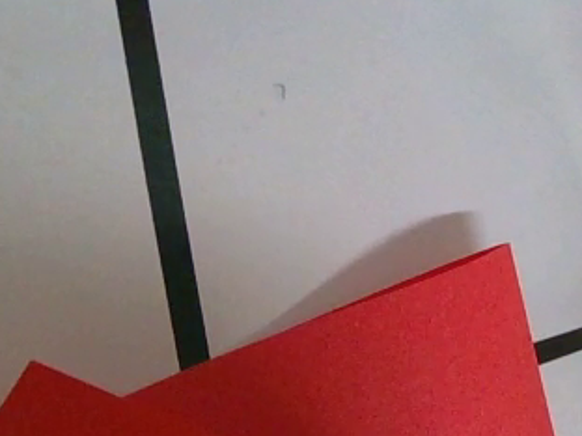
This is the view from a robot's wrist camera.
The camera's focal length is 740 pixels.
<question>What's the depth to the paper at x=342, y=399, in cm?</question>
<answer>9.1 centimeters.</answer>
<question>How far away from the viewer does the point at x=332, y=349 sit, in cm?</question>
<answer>9.2 centimeters.</answer>
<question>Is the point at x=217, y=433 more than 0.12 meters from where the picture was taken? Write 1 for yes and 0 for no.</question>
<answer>0</answer>
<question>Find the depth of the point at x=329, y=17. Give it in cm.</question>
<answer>10.5 centimeters.</answer>
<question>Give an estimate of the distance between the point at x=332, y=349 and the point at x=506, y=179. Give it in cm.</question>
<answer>4.8 centimeters.</answer>
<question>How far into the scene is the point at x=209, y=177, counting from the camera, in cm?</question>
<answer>9.1 centimeters.</answer>
